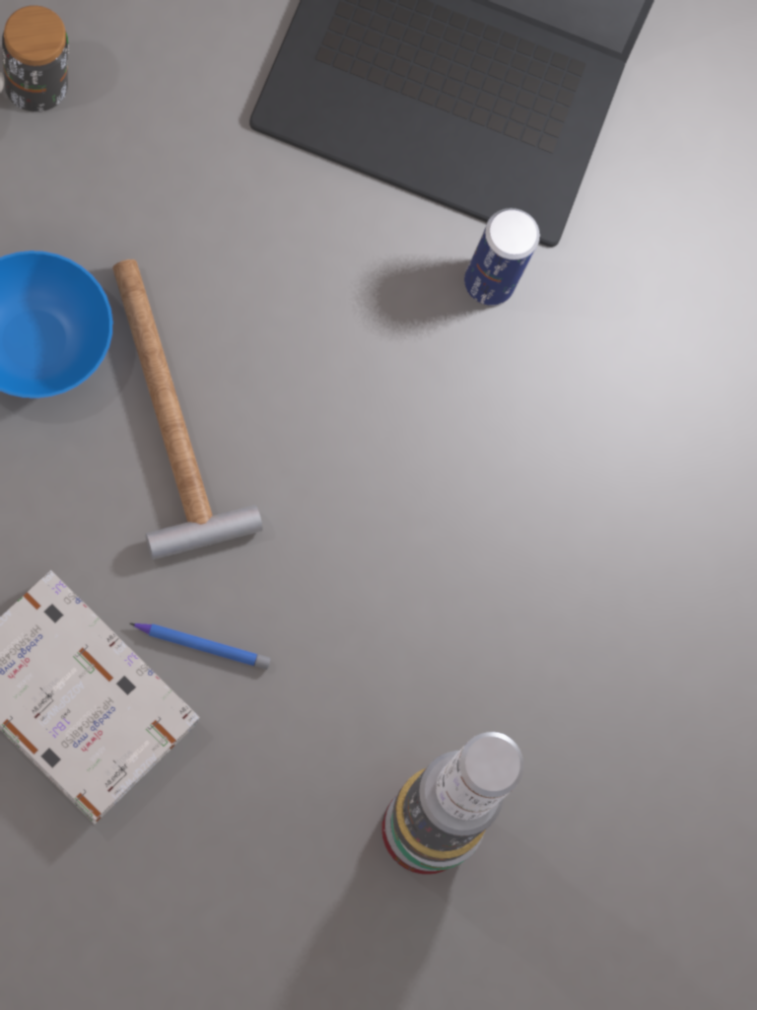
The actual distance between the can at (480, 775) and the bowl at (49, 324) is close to 0.71 meters.
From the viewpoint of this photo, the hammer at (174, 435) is 2.28 meters away.
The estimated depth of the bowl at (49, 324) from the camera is 2.32 meters.
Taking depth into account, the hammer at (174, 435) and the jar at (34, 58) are 0.39 meters apart.
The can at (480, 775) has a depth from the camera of 1.90 meters.
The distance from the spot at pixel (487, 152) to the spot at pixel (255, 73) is 0.25 meters.
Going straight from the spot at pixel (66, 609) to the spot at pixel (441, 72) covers 0.69 meters.
